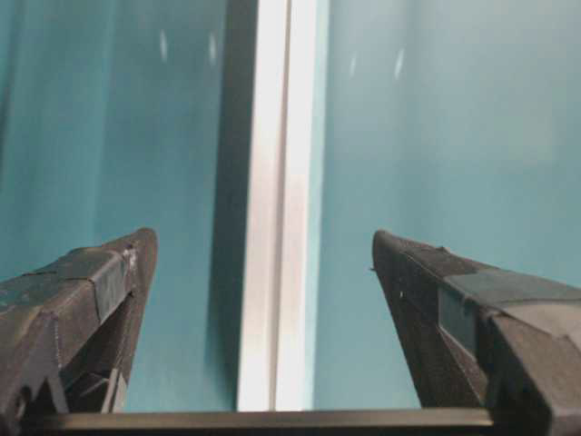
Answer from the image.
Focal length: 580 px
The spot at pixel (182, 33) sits 35.3 cm from the camera.
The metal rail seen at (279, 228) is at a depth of 31.5 cm.
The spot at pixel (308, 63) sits 34.0 cm from the camera.
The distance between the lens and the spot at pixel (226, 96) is 34.5 cm.
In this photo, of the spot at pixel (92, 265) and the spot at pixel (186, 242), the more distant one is the spot at pixel (186, 242).
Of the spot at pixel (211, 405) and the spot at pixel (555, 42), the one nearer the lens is the spot at pixel (211, 405).
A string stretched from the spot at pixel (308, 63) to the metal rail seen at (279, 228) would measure 10.1 cm.
